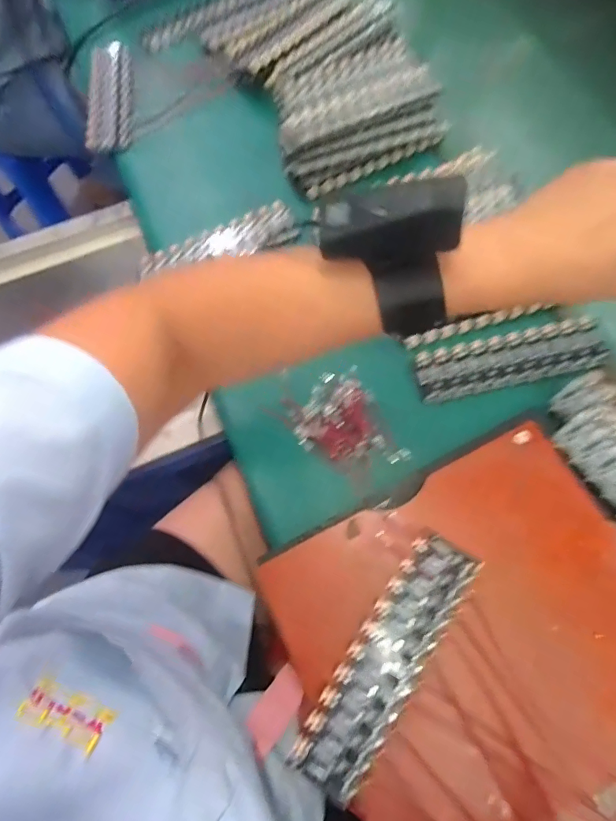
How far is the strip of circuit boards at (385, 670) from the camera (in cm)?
29.0
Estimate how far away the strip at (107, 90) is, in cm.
52.2
